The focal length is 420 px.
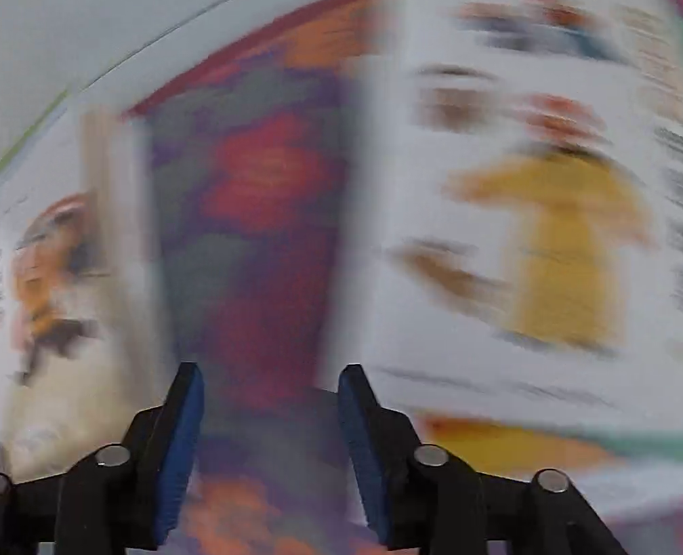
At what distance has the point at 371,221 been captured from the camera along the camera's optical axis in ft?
0.531

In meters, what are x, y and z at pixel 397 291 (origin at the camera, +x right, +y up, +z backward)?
(0.020, -0.005, -0.152)

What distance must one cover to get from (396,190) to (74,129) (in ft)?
0.544

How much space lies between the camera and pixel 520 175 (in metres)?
0.147

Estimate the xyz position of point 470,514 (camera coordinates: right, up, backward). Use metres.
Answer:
(0.024, -0.041, -0.063)

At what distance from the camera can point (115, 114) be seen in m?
0.203

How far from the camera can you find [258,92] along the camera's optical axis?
0.657 ft

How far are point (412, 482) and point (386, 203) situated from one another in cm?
11.0

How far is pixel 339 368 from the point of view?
152mm

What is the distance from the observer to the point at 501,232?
14.5 cm

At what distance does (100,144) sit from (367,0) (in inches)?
6.55

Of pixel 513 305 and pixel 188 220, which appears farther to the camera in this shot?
pixel 188 220

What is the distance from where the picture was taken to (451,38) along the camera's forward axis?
16.8 cm

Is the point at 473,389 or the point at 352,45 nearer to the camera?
the point at 473,389

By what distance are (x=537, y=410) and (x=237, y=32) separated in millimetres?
260

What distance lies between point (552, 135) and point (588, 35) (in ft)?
0.222

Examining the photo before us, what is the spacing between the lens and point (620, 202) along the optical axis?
132 mm

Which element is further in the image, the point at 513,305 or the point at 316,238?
the point at 316,238

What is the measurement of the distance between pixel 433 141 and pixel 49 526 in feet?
0.576

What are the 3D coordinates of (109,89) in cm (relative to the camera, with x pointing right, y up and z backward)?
(-17.9, 15.2, -27.1)

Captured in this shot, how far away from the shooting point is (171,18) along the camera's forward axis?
0.873 ft
